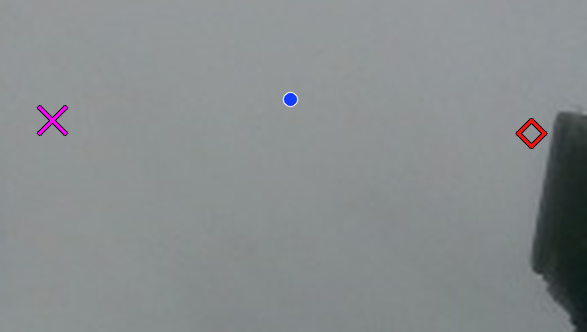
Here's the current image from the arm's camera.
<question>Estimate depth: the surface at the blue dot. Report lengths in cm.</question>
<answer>26.8 cm</answer>
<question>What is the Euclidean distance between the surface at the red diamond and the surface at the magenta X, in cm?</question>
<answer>16.8 cm</answer>
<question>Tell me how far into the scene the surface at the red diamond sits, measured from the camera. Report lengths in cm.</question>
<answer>27.1 cm</answer>
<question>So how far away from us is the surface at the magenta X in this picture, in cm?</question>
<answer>25.0 cm</answer>
